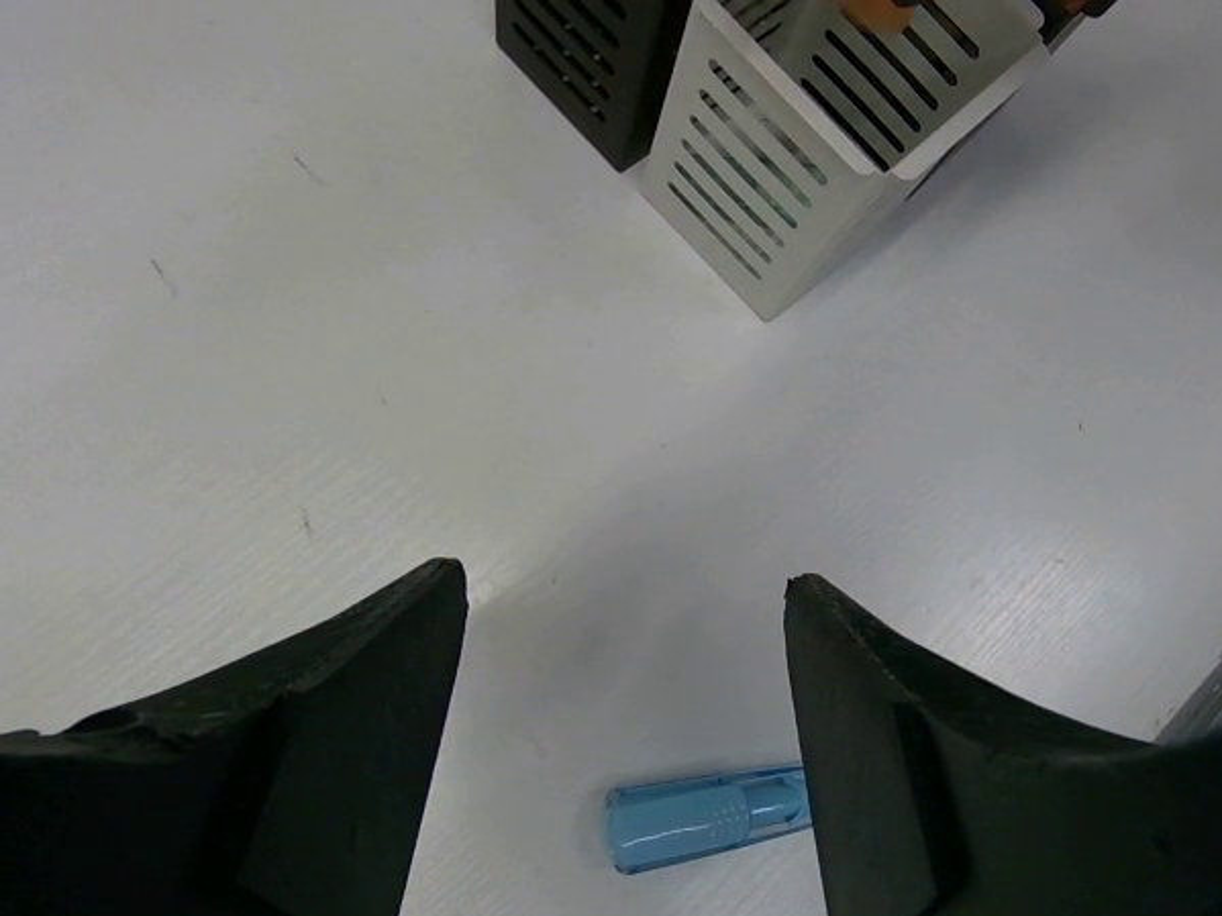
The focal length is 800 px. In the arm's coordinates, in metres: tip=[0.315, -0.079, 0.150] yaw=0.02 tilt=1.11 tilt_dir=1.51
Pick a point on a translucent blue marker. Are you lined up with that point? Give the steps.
Translucent blue marker: pixel (664, 825)
Spot straight below the gripper: (574, 628)
Error right in the picture ≈ 0.031 m
Error up in the picture ≈ -0.065 m
Picture right, in the arm's axes = (cos(yaw), sin(yaw)) = (cos(0.02), sin(0.02)) = (1.000, 0.020)
Picture up, in the arm's axes = (-sin(yaw), cos(yaw)) = (-0.020, 1.000)
Move = error right * picture right + error up * picture up = 0.031 * (1.000, 0.020) + (-0.065) * (-0.020, 1.000) = (0.032, -0.064) m
Goal = tip + move = (0.315, -0.079) + (0.032, -0.064) = (0.347, -0.143) m
Distance to move = sqrt(0.032^2 + (-0.064)^2) = 0.072 m
Lined up (within 0.02 m)? 0.072 >= 0.02, so no
